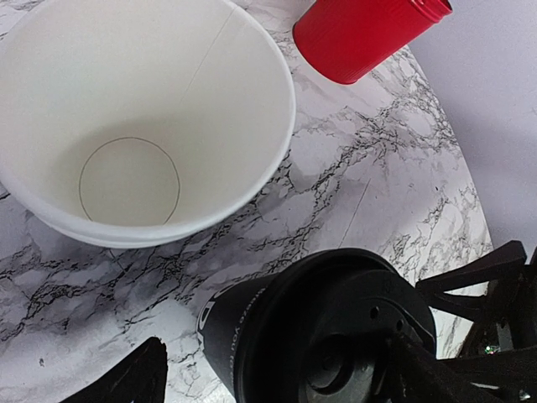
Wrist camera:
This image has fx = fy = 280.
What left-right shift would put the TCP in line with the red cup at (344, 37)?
right 6.9 centimetres

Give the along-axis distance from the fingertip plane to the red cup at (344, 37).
about 23.0 centimetres

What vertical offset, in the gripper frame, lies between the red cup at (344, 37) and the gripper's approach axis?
up 14.0 centimetres

